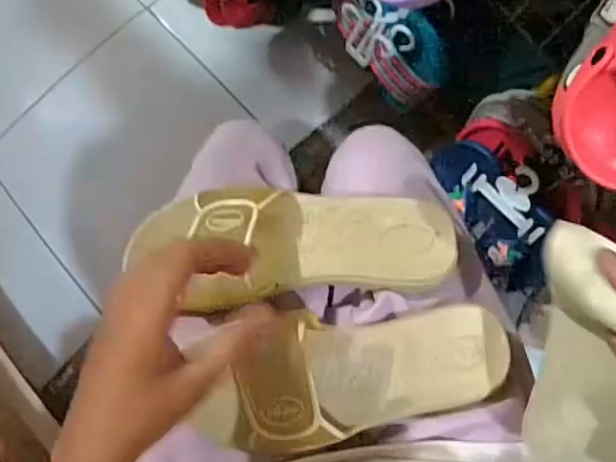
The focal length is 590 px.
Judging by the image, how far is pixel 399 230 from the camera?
434 mm

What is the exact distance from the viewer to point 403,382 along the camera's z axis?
398mm

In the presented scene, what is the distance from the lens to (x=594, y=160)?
32.1 cm

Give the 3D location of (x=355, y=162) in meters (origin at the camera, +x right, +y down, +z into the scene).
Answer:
(0.040, -0.059, 0.501)

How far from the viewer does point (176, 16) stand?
1.030 metres

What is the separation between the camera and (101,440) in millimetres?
261

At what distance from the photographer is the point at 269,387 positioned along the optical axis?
363mm

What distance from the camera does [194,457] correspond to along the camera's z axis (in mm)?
392

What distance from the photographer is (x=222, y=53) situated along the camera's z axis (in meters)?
1.026

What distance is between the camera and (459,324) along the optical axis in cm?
41.1
